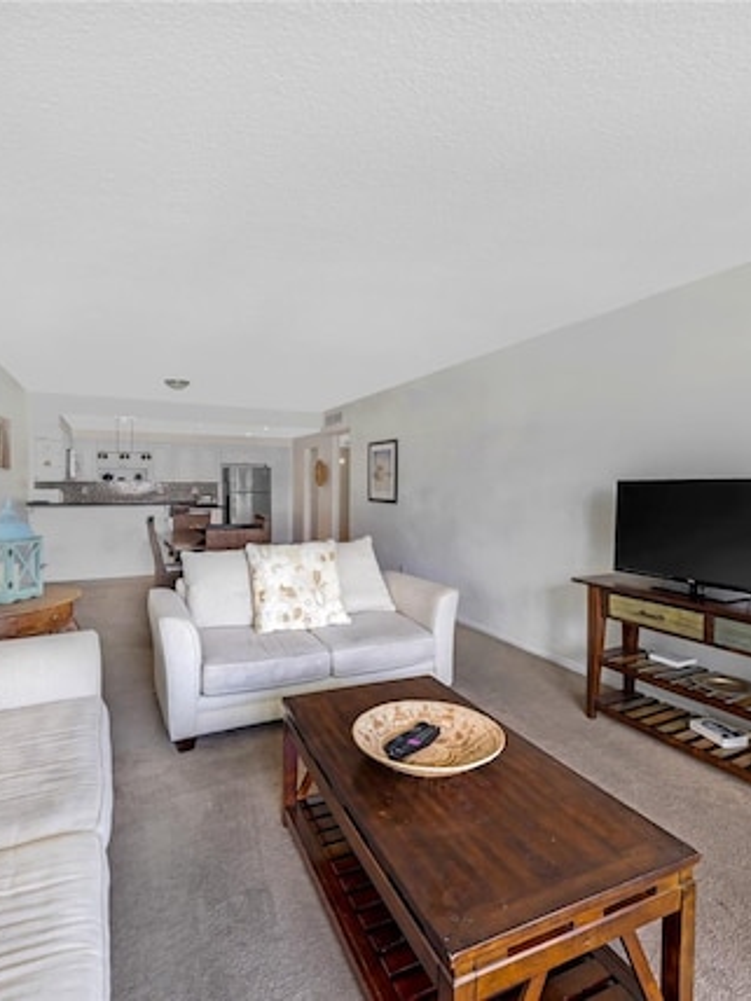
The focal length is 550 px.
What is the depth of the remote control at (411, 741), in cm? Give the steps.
Edges: (387, 756), (437, 725)
Physical size across the line of sight: about 16.5 cm
Apparent size = sqrt((437 - 387)^2 + (756 - 725)^2) = 59 px
Depth = focal length * physical size / apparent size = 550 * 16.5 / 59 = 153.8 cm
